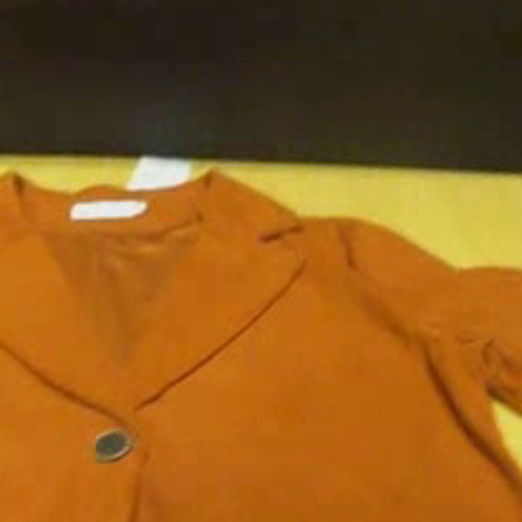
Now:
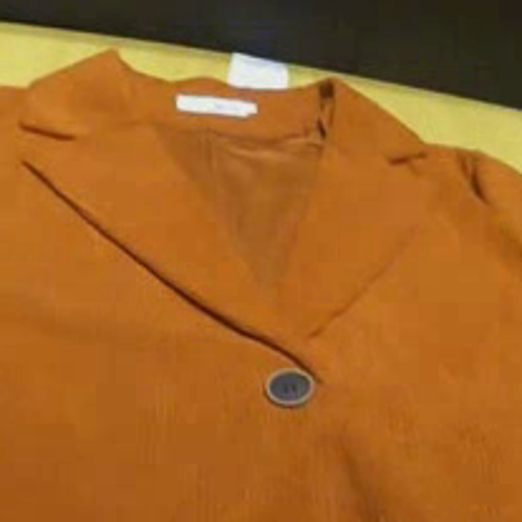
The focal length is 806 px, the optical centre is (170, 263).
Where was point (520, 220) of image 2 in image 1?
[384, 277]
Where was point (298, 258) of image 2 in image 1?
[150, 335]
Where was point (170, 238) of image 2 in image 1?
[37, 328]
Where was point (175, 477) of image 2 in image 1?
out of view
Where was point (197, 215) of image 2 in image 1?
[66, 307]
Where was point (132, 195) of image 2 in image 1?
[12, 295]
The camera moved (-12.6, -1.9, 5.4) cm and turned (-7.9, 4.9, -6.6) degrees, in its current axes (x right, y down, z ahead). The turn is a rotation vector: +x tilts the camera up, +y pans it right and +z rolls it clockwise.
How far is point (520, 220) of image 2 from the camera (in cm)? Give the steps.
Same point in image 1: (384, 277)
Lens distortion: too large to triangulate
Depth ≈ 49.6 cm
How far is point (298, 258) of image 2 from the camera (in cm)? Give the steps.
Same point in image 1: (150, 335)
Lens distortion: too large to triangulate
Depth ≈ 43.5 cm
